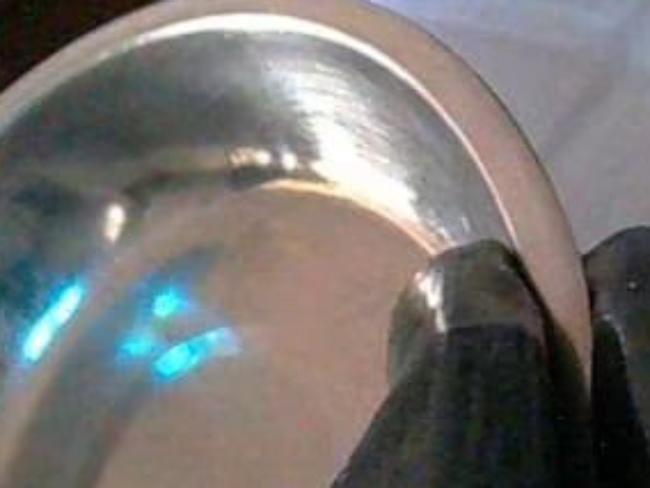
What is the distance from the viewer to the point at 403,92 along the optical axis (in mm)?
113

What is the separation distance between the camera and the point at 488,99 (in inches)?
3.93

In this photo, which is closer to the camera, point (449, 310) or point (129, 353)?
point (449, 310)

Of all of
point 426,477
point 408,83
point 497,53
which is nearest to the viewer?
point 426,477

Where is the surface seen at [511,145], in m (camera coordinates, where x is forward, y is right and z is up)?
(0.095, 0.019, 0.010)

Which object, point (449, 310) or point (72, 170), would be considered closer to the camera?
point (449, 310)

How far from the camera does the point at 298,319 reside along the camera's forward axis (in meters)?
0.15

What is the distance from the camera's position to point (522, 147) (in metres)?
0.09

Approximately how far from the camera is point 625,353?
6.9cm

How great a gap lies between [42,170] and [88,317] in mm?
29

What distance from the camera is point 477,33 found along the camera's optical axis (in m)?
0.20

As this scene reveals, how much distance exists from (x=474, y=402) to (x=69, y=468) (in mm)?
126

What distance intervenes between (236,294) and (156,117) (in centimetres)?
3.3

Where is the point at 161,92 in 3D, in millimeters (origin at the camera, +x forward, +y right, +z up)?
(158, -26, 25)

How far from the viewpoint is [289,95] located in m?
0.14

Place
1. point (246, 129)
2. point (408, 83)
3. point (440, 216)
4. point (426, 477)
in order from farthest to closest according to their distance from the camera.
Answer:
point (246, 129) → point (440, 216) → point (408, 83) → point (426, 477)

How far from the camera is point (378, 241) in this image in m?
0.15

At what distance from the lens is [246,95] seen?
15.1cm

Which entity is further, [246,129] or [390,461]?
[246,129]

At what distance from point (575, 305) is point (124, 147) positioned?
0.11 meters

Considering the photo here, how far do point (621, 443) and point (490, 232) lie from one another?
37 millimetres

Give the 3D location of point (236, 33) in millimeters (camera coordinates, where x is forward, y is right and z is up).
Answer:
(140, -13, 31)
